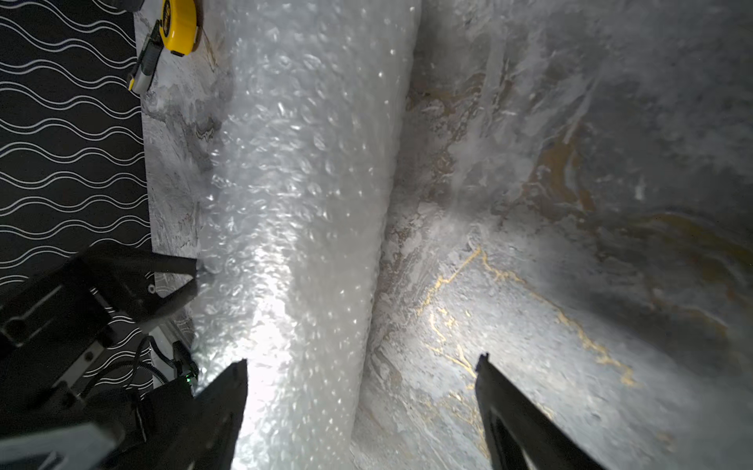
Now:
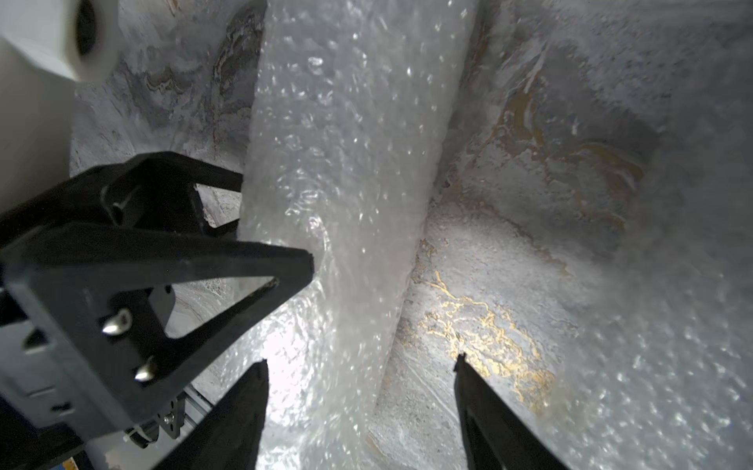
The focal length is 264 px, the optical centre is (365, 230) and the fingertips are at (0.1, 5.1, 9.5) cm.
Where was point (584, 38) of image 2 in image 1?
[651, 72]
